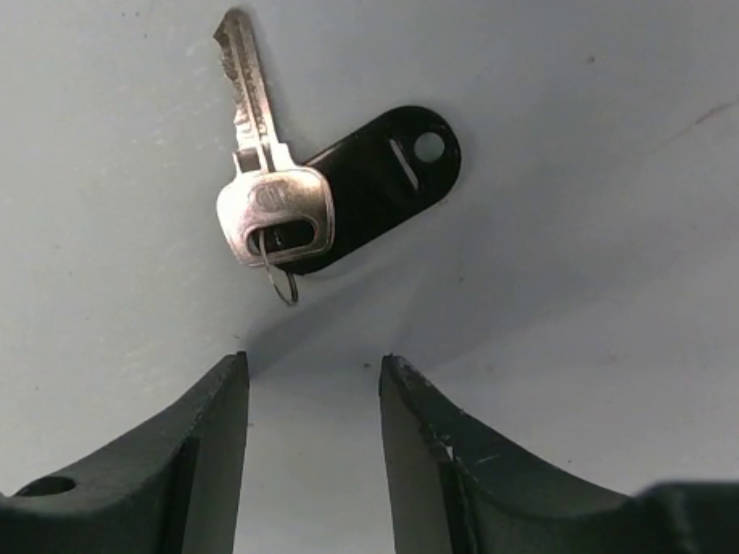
The off-center distance of the silver key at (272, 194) from the gripper centerline is 0.009 m left.
Along the gripper's pointing direction, the silver key lies ahead of the fingertips by 0.023 m.
